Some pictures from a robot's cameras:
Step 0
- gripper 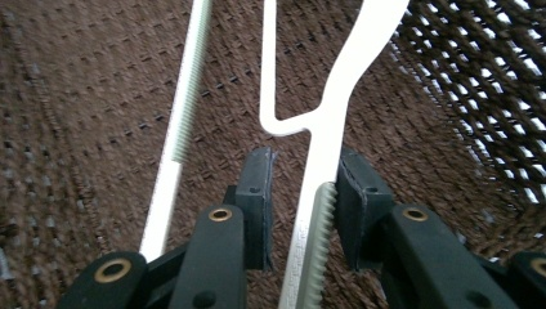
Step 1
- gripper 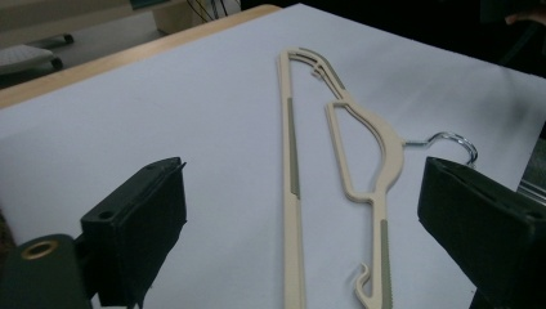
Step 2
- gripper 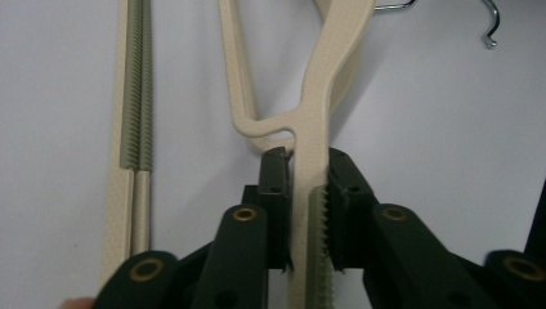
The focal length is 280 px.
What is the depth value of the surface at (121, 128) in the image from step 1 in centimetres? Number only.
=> 32.2
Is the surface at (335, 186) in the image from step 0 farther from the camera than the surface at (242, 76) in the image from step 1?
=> no
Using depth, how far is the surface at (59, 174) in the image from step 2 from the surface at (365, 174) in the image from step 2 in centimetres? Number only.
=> 13.2
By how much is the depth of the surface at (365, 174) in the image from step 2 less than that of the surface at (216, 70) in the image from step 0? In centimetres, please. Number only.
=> 9.1
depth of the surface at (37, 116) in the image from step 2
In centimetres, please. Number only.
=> 13.0
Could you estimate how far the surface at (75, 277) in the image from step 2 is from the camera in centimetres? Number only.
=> 10.4
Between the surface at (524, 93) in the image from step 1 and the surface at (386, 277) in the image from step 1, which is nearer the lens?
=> surface at (386, 277) in the image from step 1
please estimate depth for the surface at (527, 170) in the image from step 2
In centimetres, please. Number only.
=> 12.2
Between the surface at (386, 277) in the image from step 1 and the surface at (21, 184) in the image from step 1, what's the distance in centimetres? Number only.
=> 33.2
